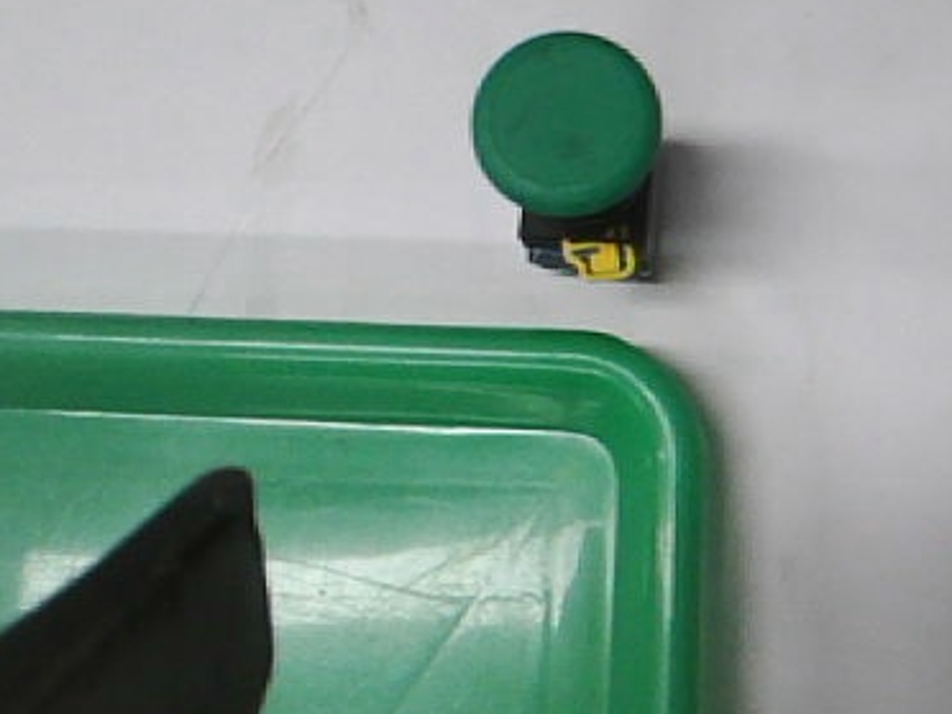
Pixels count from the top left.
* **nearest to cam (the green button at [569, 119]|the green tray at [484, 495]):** green button
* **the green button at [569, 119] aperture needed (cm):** 4
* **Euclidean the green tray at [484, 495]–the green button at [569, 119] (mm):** 107
